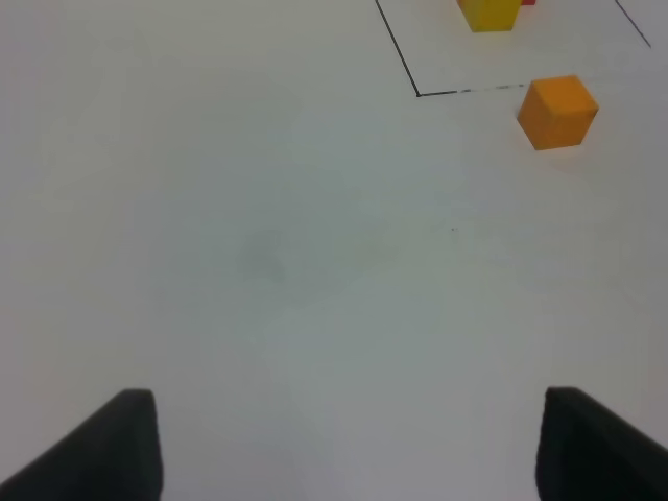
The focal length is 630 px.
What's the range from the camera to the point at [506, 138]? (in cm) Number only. 51.4
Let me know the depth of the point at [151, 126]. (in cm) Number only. 50.0
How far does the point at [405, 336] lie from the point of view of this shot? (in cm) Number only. 40.2
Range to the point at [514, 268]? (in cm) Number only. 43.7
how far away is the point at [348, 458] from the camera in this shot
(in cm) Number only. 35.4
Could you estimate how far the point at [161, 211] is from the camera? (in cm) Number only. 45.1
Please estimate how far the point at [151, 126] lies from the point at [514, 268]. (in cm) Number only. 29.4
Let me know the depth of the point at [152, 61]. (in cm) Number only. 54.6
